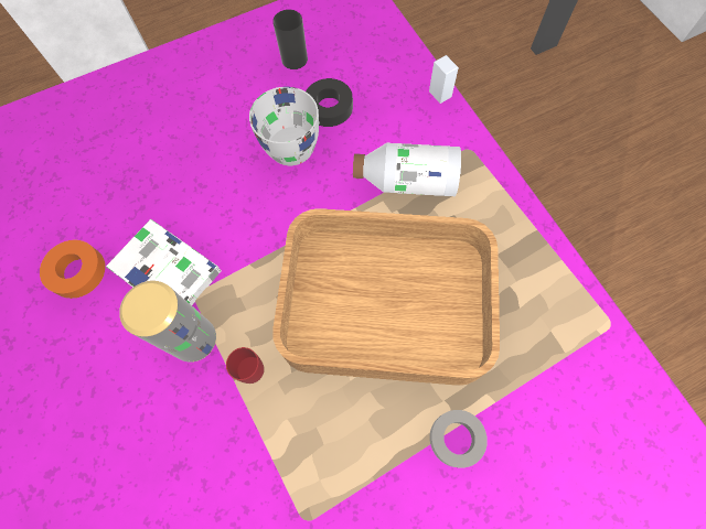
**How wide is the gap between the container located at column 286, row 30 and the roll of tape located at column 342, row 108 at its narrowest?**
roughly 1.9in

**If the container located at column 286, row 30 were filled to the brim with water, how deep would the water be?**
roughly 2.6in

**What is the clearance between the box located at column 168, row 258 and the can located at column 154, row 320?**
roughly 0.2in

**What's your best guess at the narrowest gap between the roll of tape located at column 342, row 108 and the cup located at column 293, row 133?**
roughly 0.5in

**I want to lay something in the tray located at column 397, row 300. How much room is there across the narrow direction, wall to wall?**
roughly 6.5in

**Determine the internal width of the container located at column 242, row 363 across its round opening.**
roughly 1.3in

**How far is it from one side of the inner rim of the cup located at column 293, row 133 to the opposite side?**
roughly 3.2in

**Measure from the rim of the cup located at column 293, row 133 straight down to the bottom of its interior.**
roughly 2.5in

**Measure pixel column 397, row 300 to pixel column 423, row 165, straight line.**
roughly 6.3in

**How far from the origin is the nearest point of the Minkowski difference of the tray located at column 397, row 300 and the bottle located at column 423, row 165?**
roughly 1.8in

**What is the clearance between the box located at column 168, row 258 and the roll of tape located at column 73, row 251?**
roughly 0.4in

